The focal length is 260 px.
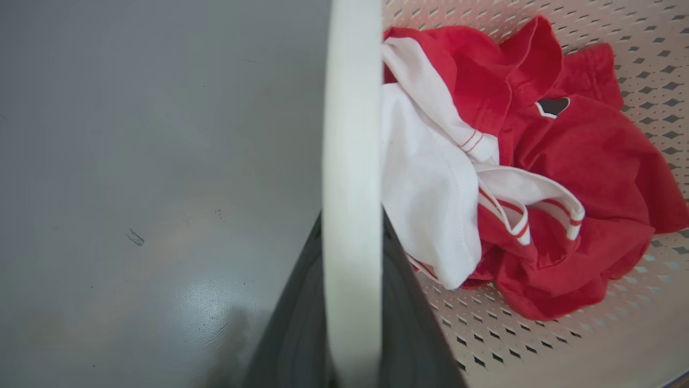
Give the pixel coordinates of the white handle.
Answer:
[350,135]

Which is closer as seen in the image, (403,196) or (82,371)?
(403,196)

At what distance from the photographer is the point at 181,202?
187 millimetres

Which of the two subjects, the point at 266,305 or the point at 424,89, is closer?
the point at 424,89

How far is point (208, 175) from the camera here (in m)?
0.19

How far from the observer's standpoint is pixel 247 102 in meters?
0.19

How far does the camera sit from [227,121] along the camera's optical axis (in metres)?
0.19

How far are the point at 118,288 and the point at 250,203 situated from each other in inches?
4.35

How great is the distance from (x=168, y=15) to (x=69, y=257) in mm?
177

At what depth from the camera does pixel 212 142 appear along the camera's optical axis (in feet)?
0.61

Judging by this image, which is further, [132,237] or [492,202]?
[132,237]

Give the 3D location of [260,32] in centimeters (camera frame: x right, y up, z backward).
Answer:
(-5.9, 10.9, -18.5)

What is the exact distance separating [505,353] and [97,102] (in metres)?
0.30

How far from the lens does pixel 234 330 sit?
211 millimetres

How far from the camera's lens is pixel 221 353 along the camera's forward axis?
0.690 feet

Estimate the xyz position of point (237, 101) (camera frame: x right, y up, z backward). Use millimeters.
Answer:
(-76, 60, -187)

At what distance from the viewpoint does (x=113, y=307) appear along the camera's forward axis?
0.598 feet

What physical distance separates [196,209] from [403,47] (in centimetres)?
17.3
